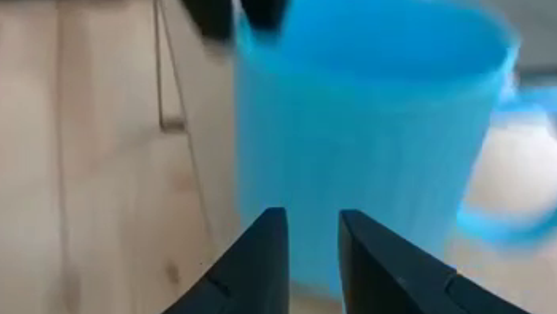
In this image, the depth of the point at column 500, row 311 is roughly 67 millimeters.
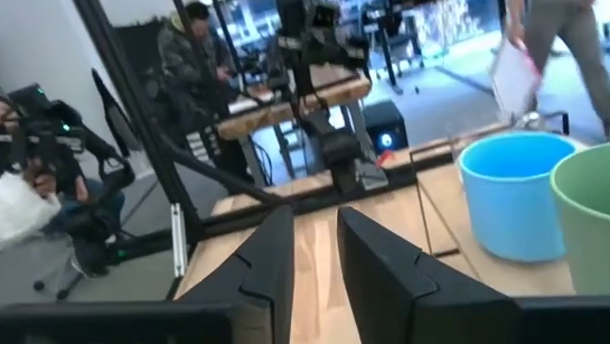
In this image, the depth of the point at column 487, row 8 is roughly 4324 millimeters.
